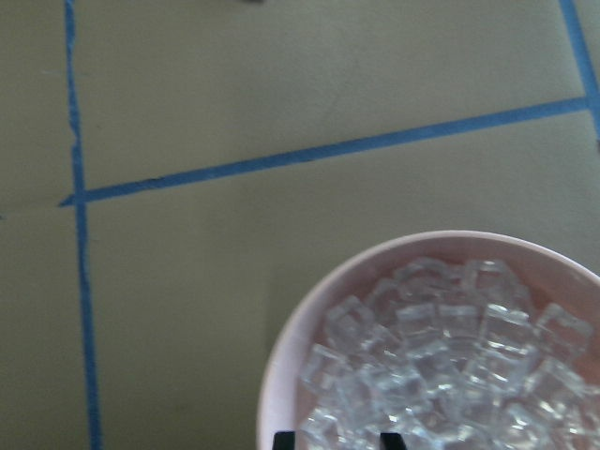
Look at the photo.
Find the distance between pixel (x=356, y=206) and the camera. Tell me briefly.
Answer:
32.6 cm or so.
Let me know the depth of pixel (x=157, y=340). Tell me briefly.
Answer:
Roughly 33.2 cm from the viewpoint.
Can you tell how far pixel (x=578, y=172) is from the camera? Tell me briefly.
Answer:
Around 30.7 cm.
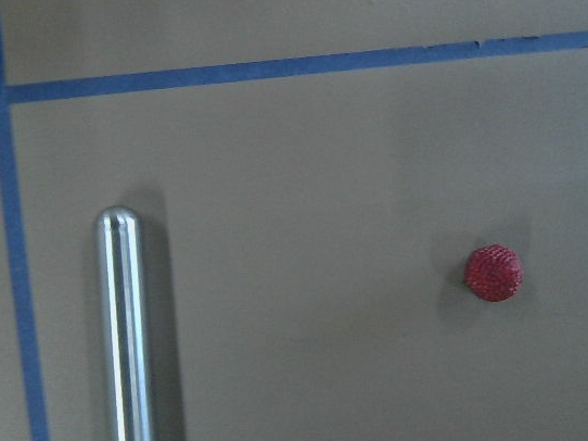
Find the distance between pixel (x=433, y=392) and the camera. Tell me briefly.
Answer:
28.9 cm or so.
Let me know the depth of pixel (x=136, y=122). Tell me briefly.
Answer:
Roughly 27.7 cm from the viewpoint.
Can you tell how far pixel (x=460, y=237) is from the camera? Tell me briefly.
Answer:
Around 28.8 cm.
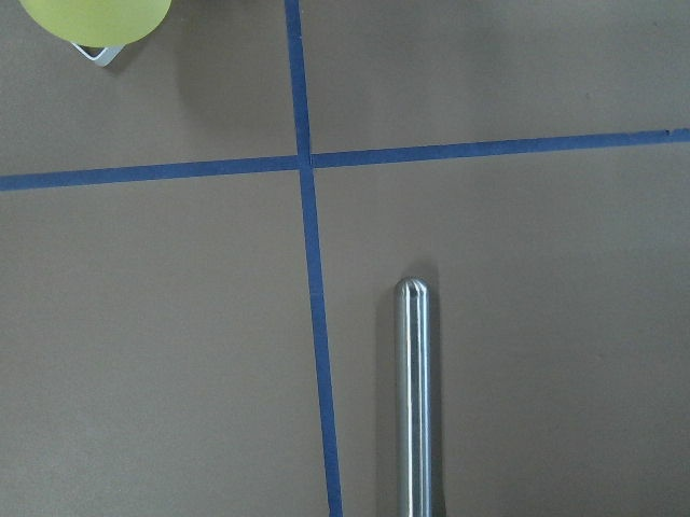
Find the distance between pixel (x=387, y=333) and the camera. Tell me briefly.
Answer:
35.8 cm or so.
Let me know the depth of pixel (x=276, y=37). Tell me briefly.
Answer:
Roughly 33.9 cm from the viewpoint.
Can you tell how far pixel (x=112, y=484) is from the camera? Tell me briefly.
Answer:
Around 35.2 cm.
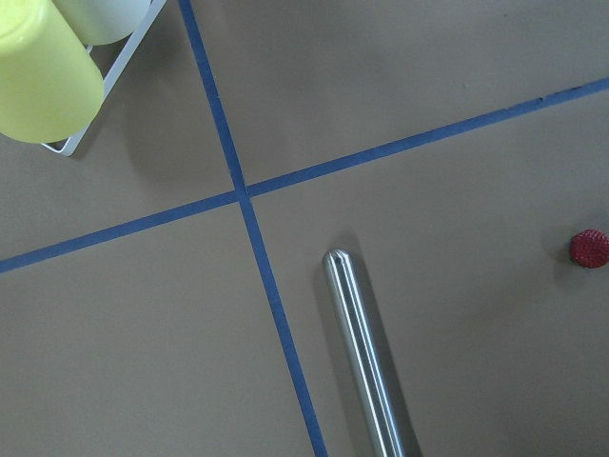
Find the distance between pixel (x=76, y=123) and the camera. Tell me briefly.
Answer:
28.6 cm or so.
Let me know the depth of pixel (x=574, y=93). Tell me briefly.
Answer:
Roughly 37.3 cm from the viewpoint.
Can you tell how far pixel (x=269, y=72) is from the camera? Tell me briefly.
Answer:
Around 37.1 cm.
